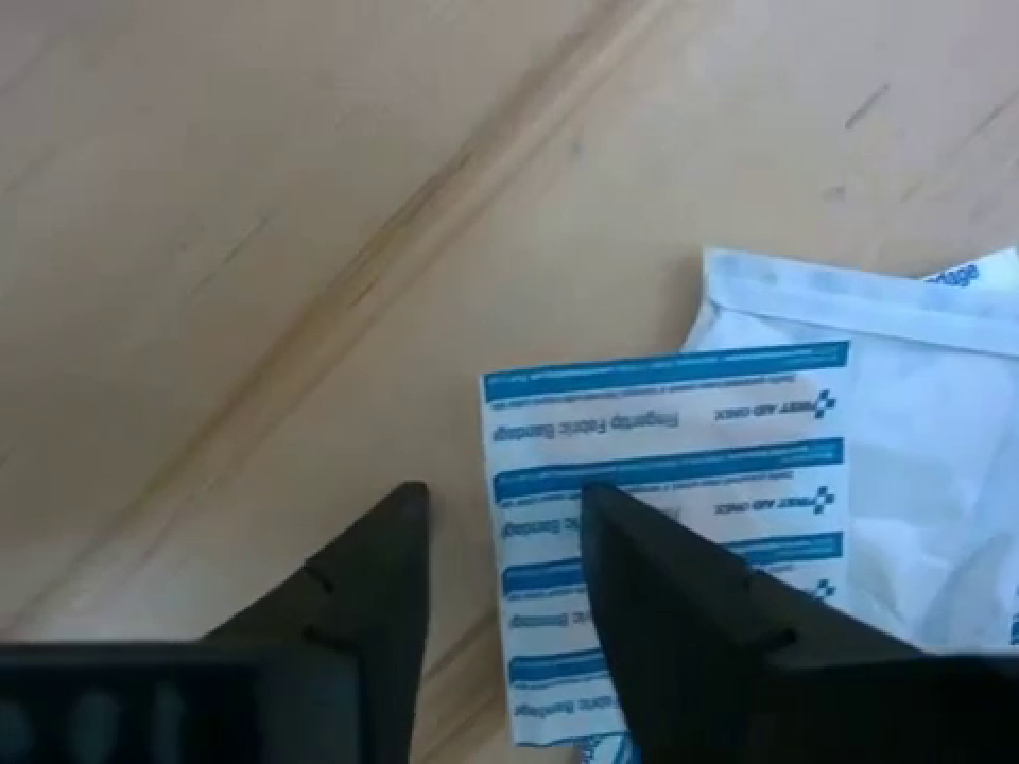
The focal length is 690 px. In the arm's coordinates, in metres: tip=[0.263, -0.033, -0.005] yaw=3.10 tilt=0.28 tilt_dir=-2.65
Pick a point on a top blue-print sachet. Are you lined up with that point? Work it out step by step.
Top blue-print sachet: pixel (669, 455)
Spot straight below the gripper: (494, 503)
Offset right in the image ~ 0.030 m
Offset up in the image ~ 0.007 m
Image right, in the arm's axes = (cos(yaw), sin(yaw)) = (cos(3.10), sin(3.10)) = (-0.999, 0.042)
Image up, in the arm's axes = (-sin(yaw), cos(yaw)) = (-0.042, -0.999)
Move = offset right * image right + offset up * image up = 0.030 * (-0.999, 0.042) + 0.007 * (-0.042, -0.999) = (-0.030, -0.006) m
Goal = tip + move = (0.263, -0.033) + (-0.030, -0.006) = (0.233, -0.039) m
Length of the move = sqrt((-0.030)**2 + (-0.006)**2) = 0.031 m
Lined up (within 0.02 m)? 0.031 >= 0.02, so no
